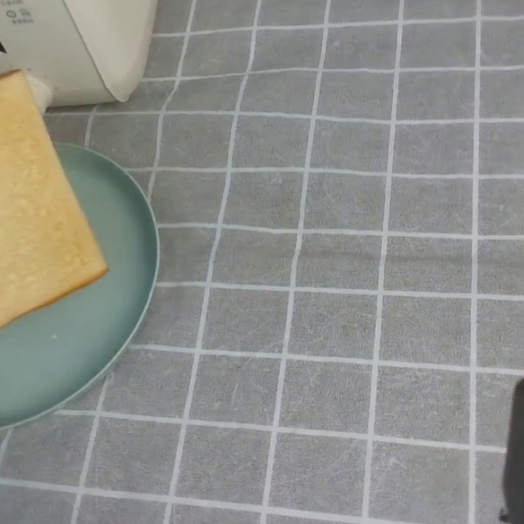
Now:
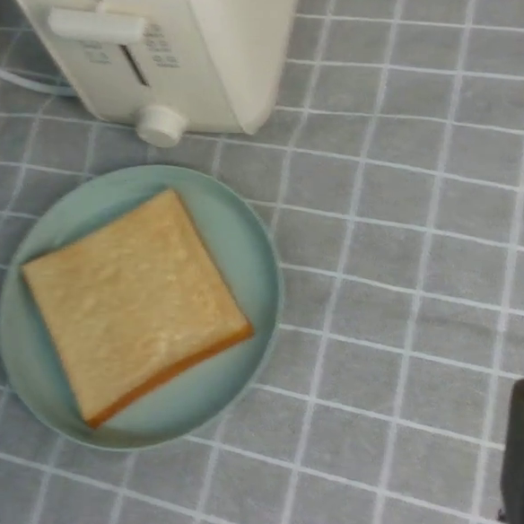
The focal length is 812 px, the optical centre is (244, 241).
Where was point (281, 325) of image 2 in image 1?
[160, 283]
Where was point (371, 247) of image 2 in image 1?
[249, 195]
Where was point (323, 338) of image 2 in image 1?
[206, 289]
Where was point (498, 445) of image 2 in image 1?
[388, 363]
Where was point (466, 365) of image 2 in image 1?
[352, 291]
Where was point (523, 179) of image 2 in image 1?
[394, 112]
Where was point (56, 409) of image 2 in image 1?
out of view
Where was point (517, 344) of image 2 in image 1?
[399, 262]
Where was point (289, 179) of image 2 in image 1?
[161, 142]
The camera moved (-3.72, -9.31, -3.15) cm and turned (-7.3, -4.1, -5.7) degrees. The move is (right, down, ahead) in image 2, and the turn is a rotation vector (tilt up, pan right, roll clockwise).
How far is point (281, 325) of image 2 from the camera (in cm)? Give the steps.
Same point in image 1: (160, 283)
Lens distortion: small
Corrected for the turn = (160, 283) rotated by (7.3, 4.1, 5.7) degrees = (220, 174)
Disparity in y = 174 - 325 = -151 px
Pixels from centre = 174 - 241 = -67 px
Depth = (focal length × move down - pixels from centre × move ahead) / disparity = (812 × (-9.31) - (-67) × (-3.15)) / (-151) = (-7559.72 - 211.05) / (-151) = -7770.77 / (-151) = 51.5 cm
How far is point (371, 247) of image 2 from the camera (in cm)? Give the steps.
Same point in image 1: (249, 195)
Lens distortion: small
Corrected for the turn = (249, 195) rotated by (7.3, 4.1, 5.7) degrees = (318, 93)
Disparity in y = 93 - 247 = -154 px
Pixels from centre = 93 - 241 = -148 px
Depth = (focal length × move down - pixels from centre × move ahead) / disparity = (812 × (-9.31) - (-148) × (-3.15)) / (-154) = (-7559.72 - 466.2) / (-154) = -8025.92 / (-154) = 52.1 cm
